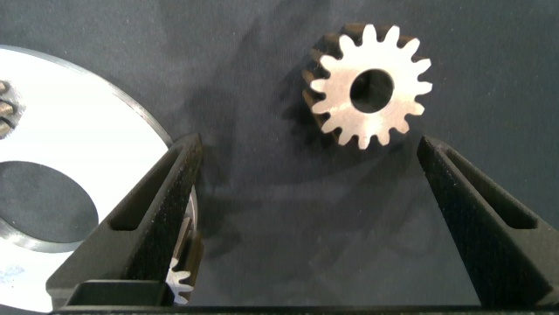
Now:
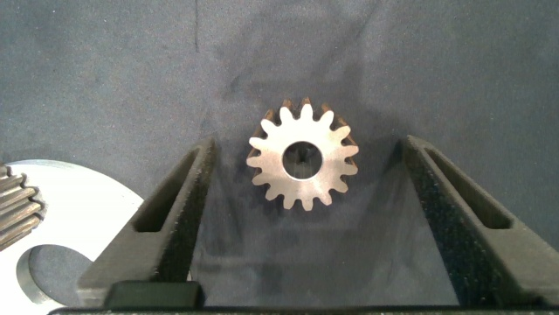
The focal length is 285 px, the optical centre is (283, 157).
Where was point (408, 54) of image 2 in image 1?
out of view
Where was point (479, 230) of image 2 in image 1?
on the gripper
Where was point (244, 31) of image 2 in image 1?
out of view
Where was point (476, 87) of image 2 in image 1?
out of view
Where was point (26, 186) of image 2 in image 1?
out of view
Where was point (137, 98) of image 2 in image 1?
out of view
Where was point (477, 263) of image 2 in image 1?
on the gripper
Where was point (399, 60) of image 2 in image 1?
out of view
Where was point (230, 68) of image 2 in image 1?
out of view
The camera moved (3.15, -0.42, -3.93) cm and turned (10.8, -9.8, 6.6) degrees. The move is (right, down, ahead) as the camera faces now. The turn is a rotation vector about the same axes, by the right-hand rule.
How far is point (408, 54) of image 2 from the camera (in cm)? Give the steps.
Same point in image 1: out of view, so can't triangulate
Depth ≈ 11.6 cm
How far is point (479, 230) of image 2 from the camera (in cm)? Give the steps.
Same point in image 1: it moves with the camera, so can't triangulate
Depth ≈ 7.6 cm
